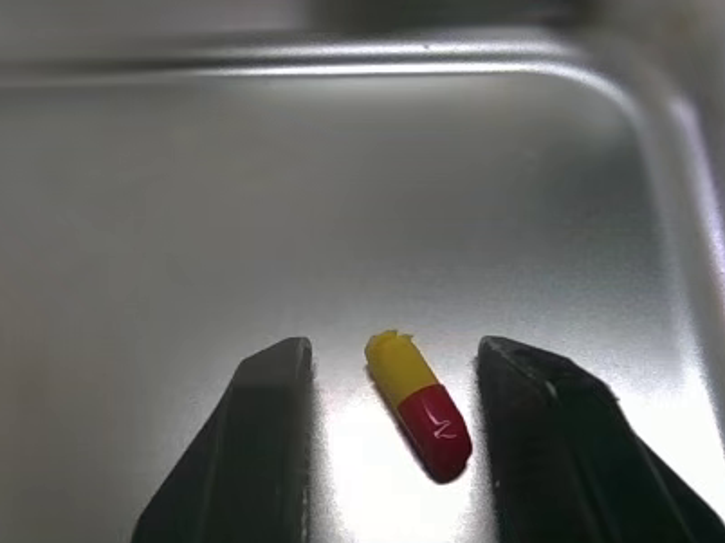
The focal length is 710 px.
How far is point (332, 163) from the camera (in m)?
0.124
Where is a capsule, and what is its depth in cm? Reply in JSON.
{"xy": [408, 383], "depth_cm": 9.6}
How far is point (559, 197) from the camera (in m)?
0.117
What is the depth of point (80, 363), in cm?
10.7
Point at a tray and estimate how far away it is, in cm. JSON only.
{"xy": [103, 138], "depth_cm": 13.1}
